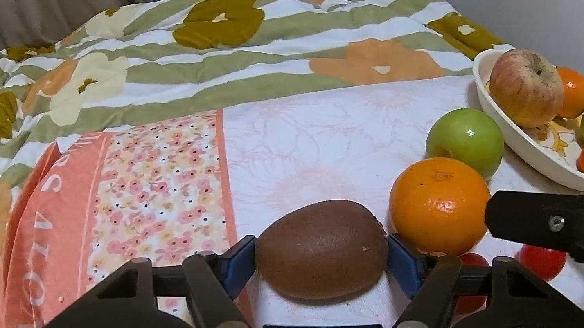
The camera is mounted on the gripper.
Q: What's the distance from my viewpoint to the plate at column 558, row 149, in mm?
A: 222 mm from the camera.
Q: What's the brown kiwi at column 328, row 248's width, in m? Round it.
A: About 0.06 m across.
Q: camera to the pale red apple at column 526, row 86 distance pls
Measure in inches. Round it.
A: Its depth is about 8 in.
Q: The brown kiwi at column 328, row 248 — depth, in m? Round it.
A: 0.13 m from the camera.
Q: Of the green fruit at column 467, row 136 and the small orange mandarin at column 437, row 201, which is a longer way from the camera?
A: The green fruit, I'd say.
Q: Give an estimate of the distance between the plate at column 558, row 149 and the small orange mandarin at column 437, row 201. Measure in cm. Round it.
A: They're about 19 cm apart.
